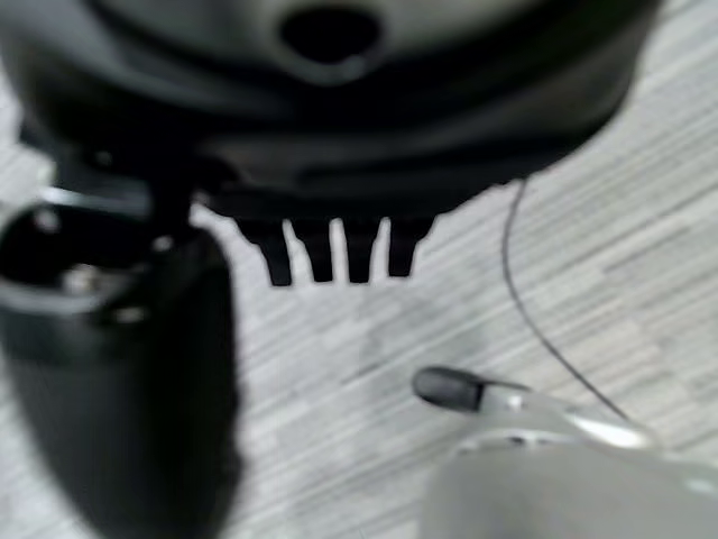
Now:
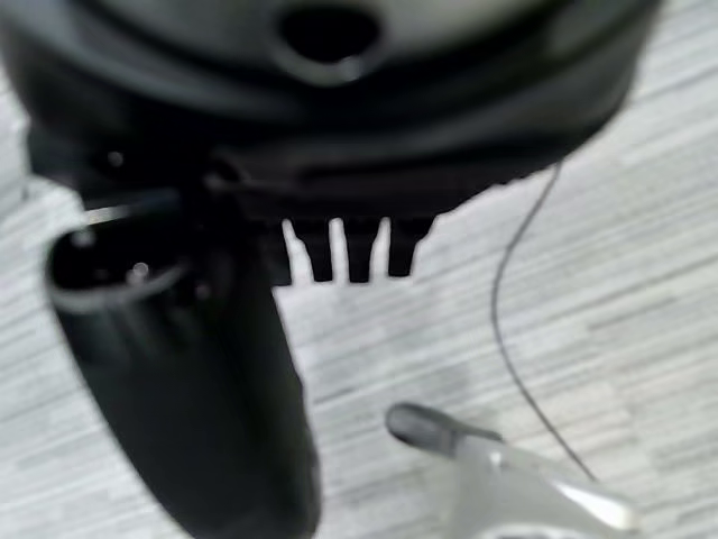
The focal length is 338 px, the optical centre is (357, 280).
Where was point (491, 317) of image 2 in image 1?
[504, 275]
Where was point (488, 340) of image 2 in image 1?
[504, 298]
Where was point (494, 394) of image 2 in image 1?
[517, 349]
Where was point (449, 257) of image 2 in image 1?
[454, 224]
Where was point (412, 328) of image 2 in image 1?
[427, 297]
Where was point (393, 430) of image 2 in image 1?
[421, 394]
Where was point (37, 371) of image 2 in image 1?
hidden
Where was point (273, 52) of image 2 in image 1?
on the gripper
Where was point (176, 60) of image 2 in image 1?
on the gripper
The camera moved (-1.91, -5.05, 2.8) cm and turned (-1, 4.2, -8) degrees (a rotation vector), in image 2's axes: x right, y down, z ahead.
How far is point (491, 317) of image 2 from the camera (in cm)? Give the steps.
Match in image 1: (504, 275)
Lens distortion: small
Without the rotation = (504, 275) rotated by (1, -4.2, 8) degrees = (475, 288)
Shift in y = 288 - 317 = -29 px
Pixels from centre = 288 - 280 = 8 px
Depth = (focal length * move down - pixels from centre * move ahead) / shift = (338 * (-5.05) - 8 * 2.8) / (-29) = (-1706.9 - 22.4) / (-29) = -1729.3 / (-29) = 59.6 cm
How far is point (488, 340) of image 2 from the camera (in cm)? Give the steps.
Match in image 1: (504, 298)
Lens distortion: small
Without the rotation = (504, 298) rotated by (1, -4.2, 8) degrees = (472, 310)
Shift in y = 310 - 340 = -30 px
Pixels from centre = 310 - 280 = 30 px
Depth = (focal length * move down - pixels from centre * move ahead) / shift = (338 * (-5.05) - 30 * 2.8) / (-30) = (-1706.9 - 84) / (-30) = -1790.9 / (-30) = 59.7 cm
